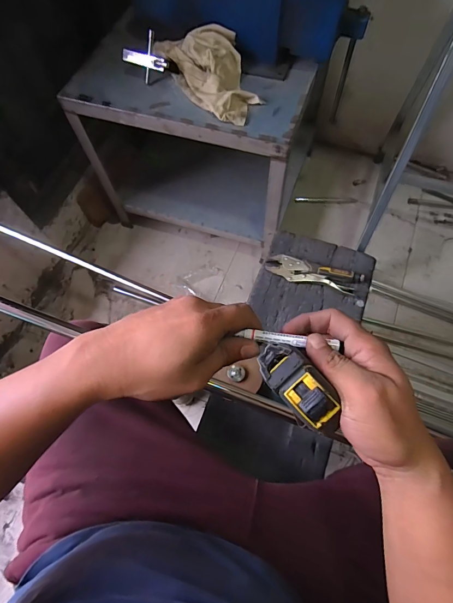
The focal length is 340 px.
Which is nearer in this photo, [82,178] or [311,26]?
[311,26]

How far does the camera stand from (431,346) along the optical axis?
1.16m

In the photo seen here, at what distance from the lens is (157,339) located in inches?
10.97

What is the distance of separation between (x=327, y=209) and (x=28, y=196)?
108.4 cm

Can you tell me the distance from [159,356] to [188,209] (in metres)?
0.99

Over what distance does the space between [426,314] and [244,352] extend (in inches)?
42.76

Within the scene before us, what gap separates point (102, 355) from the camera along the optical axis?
0.916 ft

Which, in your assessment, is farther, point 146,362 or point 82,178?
point 82,178

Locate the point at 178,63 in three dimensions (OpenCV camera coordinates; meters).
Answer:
(-0.118, -0.581, 0.835)

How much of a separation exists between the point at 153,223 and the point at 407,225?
981 mm

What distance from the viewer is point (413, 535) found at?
27.0 centimetres

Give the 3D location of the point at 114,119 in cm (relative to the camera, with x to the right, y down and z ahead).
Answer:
(-28.3, -45.9, 86.2)

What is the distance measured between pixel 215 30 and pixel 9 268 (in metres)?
0.91

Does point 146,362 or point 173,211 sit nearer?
point 146,362

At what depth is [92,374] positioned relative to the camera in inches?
10.73

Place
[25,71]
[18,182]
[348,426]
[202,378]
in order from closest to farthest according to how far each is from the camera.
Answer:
[348,426]
[202,378]
[25,71]
[18,182]

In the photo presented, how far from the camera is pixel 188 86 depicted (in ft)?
2.72

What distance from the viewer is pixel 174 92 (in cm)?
85.7

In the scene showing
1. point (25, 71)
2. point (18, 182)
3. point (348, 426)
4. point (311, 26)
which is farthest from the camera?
point (18, 182)

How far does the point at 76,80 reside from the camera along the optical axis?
34.54 inches

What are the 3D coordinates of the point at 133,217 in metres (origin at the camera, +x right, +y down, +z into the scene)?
(-0.359, -0.325, 1.319)

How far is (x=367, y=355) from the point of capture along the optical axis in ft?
0.92

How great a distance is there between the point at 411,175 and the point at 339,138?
31.9 cm
